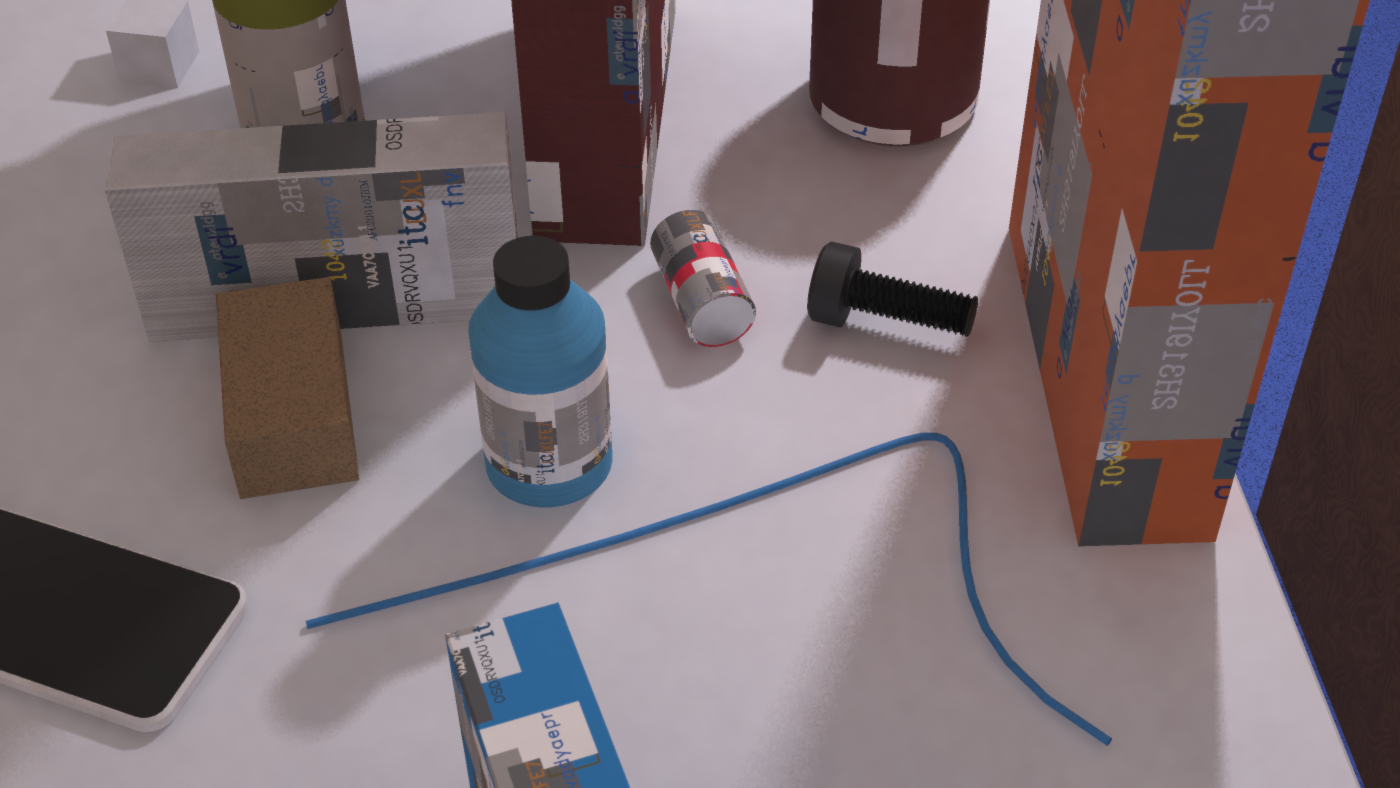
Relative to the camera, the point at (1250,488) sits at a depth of 164.5 centimeters.
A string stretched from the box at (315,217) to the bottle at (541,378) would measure 15.3 centimeters.
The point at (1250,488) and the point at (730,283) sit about 88.4 centimeters from each other.
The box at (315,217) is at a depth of 87.0 centimeters.
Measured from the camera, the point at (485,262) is 89.8 centimeters away.
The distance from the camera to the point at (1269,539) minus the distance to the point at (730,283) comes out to 70.4 centimeters.
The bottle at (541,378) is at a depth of 78.7 centimeters.
